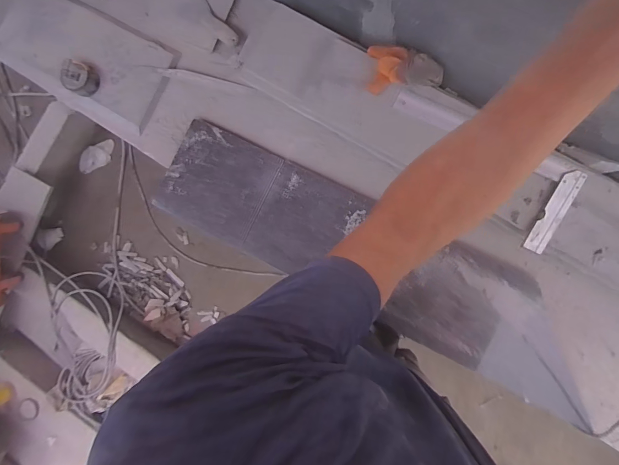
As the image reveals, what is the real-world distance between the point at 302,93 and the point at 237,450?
63.9 cm

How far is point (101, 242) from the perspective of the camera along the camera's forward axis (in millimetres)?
1713

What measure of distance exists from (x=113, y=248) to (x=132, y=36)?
3.959 ft

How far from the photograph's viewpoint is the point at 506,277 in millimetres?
684

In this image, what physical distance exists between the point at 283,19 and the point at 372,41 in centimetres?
18.8

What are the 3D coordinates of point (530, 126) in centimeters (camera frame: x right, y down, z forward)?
(17.6, -8.4, 27.3)

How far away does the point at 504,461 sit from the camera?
145.6cm

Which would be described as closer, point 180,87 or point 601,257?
point 601,257

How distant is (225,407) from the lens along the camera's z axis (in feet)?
0.607

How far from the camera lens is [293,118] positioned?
0.704 m

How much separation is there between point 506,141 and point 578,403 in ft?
2.266

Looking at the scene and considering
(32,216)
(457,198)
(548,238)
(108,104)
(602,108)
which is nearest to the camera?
(457,198)

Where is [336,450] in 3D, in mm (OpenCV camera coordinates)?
(15, 123, 194)

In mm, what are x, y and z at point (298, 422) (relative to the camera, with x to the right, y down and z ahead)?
(-6, 109, 196)

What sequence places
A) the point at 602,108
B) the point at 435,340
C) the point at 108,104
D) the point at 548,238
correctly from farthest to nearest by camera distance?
the point at 108,104 → the point at 435,340 → the point at 548,238 → the point at 602,108

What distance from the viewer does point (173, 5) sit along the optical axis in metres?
0.814

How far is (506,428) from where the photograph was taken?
1459 millimetres

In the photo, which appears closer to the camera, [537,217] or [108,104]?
[537,217]

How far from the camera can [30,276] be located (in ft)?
5.224

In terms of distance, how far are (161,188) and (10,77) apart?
1722 millimetres

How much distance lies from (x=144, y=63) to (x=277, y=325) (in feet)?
2.639

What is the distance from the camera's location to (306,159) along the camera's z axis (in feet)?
2.521

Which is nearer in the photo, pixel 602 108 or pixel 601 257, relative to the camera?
pixel 602 108
